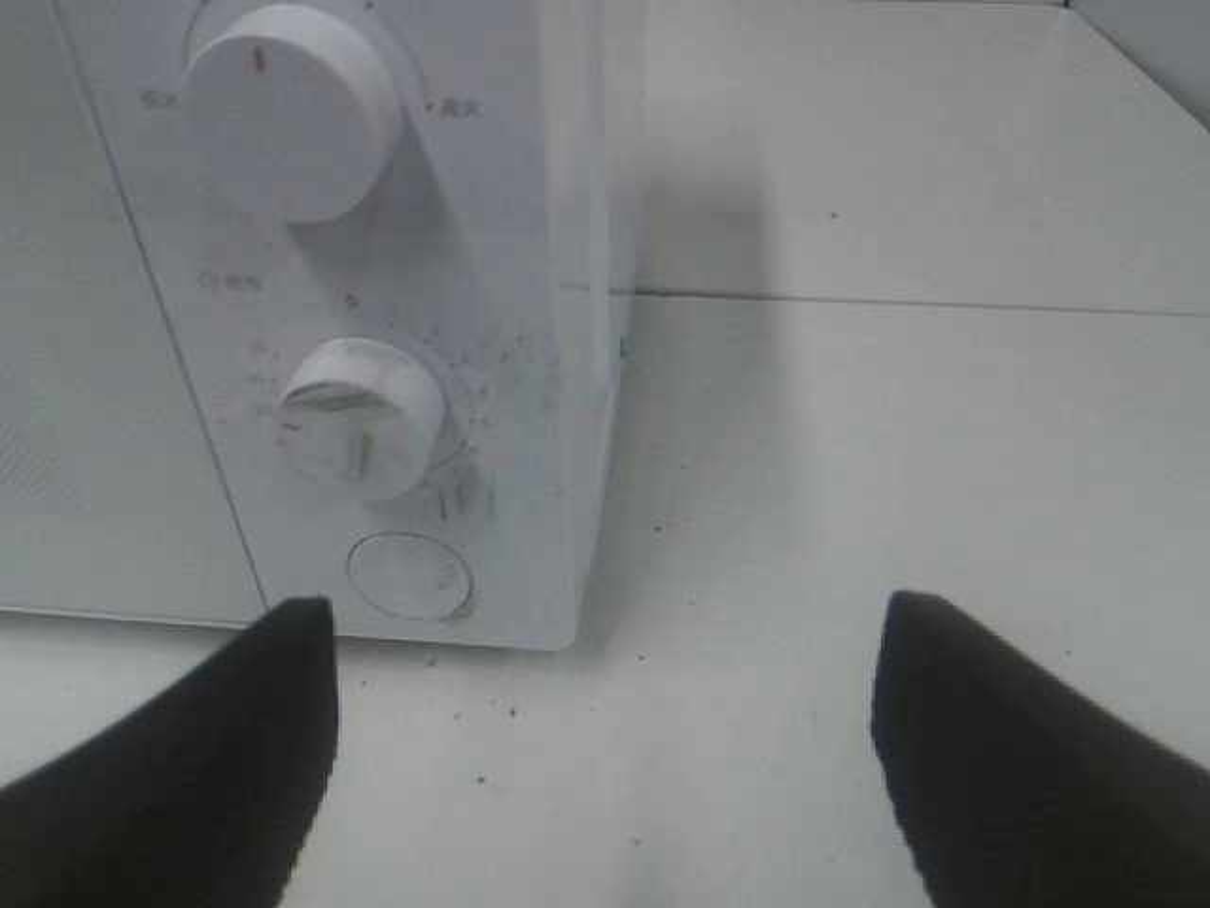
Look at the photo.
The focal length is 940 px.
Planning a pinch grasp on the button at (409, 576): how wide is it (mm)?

Roughly 36 millimeters.

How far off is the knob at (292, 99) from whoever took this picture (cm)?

Roughly 17.2 centimeters.

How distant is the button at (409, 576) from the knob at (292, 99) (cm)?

They're about 14.2 centimeters apart.

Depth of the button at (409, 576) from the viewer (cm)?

Estimated at 27.0 centimeters.

